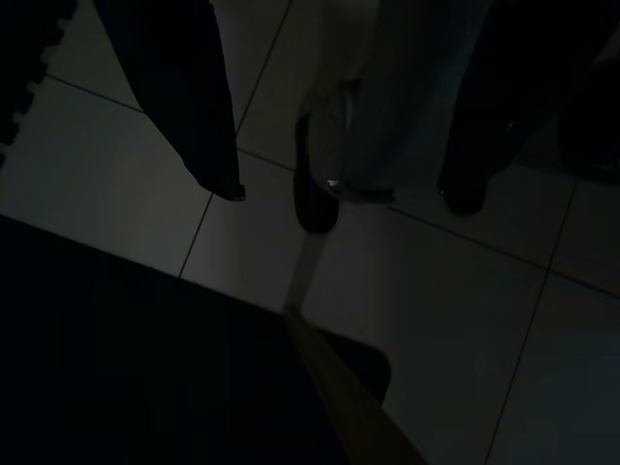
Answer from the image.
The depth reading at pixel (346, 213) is 65.6 centimetres.
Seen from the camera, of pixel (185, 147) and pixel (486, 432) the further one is pixel (486, 432).
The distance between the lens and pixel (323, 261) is 65.3 centimetres.
